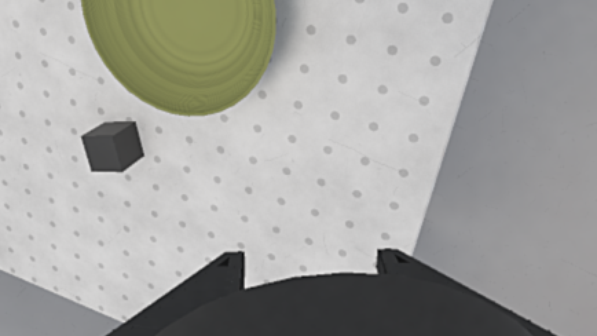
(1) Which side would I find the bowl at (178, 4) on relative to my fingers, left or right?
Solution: I'd say left.
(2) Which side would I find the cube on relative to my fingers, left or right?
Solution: I'd say left.
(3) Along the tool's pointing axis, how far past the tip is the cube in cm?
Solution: Something like 34.3 centimetres.
